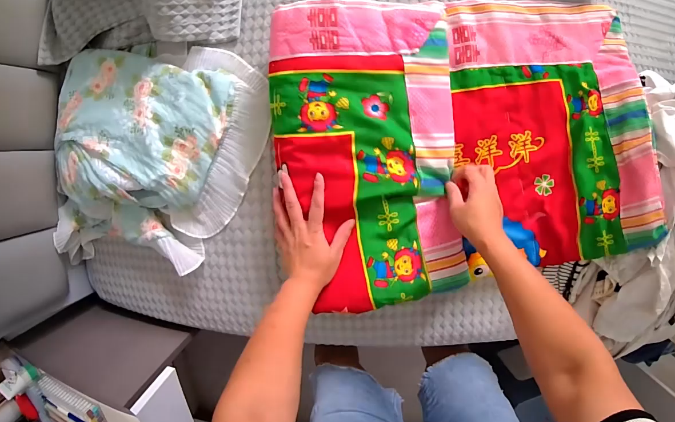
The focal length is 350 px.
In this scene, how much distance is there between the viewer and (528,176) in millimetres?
525

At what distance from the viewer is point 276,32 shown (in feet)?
1.551

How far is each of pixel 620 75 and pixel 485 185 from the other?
34.2cm

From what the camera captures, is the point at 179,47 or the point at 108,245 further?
the point at 108,245

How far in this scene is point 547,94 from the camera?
1.590 feet

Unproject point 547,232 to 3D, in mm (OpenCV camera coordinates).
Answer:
(355, 45, 528)

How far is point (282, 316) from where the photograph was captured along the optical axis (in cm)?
43.6

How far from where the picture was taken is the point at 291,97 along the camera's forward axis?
49.2cm

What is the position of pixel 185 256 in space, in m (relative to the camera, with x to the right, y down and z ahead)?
(-0.279, 0.086, 0.595)

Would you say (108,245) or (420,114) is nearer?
(420,114)

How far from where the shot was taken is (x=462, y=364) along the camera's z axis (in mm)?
623

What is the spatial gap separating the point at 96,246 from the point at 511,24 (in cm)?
97.5

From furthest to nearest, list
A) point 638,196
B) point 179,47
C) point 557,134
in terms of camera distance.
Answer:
point 179,47 > point 557,134 > point 638,196

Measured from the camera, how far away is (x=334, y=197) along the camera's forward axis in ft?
1.724

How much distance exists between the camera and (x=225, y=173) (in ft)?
1.970

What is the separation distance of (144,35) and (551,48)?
76.4 centimetres

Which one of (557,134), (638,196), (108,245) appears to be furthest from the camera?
(108,245)

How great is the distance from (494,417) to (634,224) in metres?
0.392

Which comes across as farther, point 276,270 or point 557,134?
point 276,270

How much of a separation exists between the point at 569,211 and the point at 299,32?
52.6 centimetres

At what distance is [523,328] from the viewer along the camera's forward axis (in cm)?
34.8

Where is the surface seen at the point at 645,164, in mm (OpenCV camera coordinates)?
(460, -59, 378)

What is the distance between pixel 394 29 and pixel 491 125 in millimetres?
220
